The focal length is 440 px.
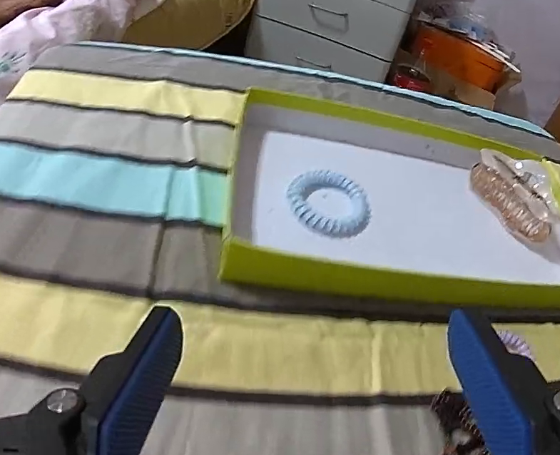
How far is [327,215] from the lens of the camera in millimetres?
286

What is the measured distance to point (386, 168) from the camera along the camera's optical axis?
33.6 centimetres

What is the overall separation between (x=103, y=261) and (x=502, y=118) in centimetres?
45.1

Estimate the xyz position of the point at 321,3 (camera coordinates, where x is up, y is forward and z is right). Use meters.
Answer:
(0.546, 0.972, 0.095)

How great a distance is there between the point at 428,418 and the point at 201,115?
266 millimetres

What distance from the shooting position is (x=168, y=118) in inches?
12.68

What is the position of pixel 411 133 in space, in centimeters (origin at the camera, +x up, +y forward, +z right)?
(7.7, 34.1, 10.8)

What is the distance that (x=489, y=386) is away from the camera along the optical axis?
0.088 meters

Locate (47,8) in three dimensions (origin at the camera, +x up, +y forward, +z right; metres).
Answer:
(0.308, 0.517, -0.347)

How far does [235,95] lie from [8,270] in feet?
0.768

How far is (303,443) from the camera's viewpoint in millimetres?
189

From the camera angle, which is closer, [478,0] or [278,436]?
[278,436]

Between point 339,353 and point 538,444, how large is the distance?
0.534 ft

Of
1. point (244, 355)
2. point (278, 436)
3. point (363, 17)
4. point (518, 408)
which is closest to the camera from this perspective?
point (518, 408)

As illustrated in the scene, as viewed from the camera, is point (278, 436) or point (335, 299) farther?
point (335, 299)

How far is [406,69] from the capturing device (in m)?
1.124

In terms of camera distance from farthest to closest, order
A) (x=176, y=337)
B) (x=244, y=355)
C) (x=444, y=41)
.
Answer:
(x=444, y=41) > (x=244, y=355) > (x=176, y=337)

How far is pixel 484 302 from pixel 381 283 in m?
0.079

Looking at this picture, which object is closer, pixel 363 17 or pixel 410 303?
pixel 410 303

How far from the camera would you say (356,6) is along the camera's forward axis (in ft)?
3.110

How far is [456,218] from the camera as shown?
316 millimetres

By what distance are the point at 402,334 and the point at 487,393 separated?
15.5cm

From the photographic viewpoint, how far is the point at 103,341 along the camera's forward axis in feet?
0.656
